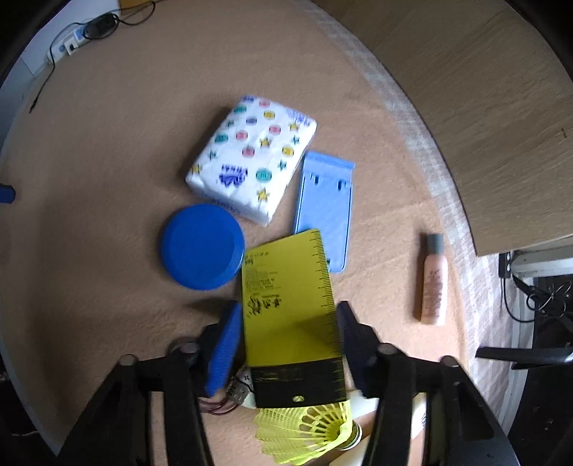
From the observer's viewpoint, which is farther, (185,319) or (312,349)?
(185,319)

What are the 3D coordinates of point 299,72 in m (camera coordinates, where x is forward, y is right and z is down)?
(0.160, 0.011, -0.168)

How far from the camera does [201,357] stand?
72 millimetres

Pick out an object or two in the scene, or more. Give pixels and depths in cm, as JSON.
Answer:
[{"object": "light blue stand", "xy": [325, 210], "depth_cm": 14.1}, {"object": "yellow shuttlecock", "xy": [304, 426], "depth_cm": 11.4}, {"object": "patterned tissue pack", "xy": [251, 157], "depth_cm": 11.2}, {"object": "yellow ruler-edged card", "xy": [287, 283], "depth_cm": 11.8}, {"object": "blue round lid", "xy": [203, 247], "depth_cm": 11.7}, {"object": "peach bottle", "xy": [432, 287], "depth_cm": 13.9}]

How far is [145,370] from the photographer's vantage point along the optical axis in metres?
0.06

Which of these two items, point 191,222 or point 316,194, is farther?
point 316,194

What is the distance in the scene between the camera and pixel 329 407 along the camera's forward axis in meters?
0.12

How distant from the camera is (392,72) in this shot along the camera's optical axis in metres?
0.18

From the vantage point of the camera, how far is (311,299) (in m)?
0.11

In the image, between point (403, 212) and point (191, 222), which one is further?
point (403, 212)

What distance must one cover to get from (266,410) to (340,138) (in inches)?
7.94

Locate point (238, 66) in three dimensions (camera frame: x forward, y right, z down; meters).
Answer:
(0.151, -0.046, -0.171)

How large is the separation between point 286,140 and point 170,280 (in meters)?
0.11

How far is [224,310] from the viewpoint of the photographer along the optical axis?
10.6cm

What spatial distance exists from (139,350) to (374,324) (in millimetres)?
165

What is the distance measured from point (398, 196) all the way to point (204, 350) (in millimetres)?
168

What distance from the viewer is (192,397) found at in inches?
2.03

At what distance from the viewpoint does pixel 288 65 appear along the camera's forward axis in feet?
0.53
